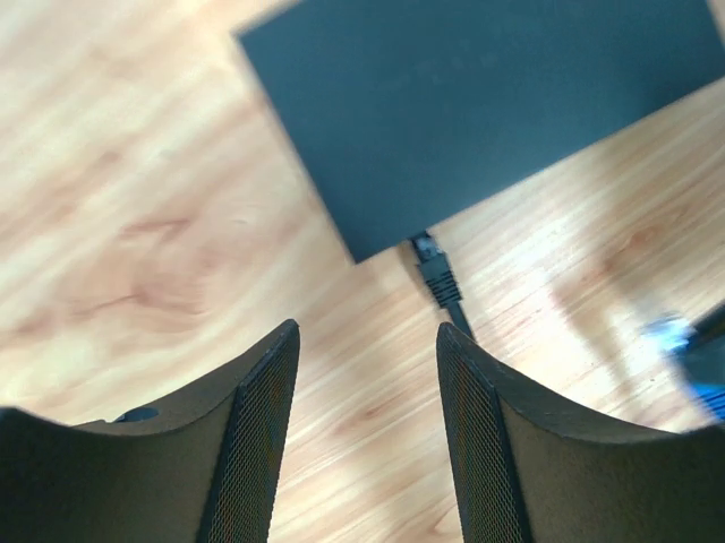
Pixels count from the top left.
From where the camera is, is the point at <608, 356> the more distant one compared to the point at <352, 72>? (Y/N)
Y

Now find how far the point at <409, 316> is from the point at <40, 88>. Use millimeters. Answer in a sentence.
I get 194 mm.

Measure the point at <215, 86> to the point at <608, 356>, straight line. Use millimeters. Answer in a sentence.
The distance is about 213 mm.

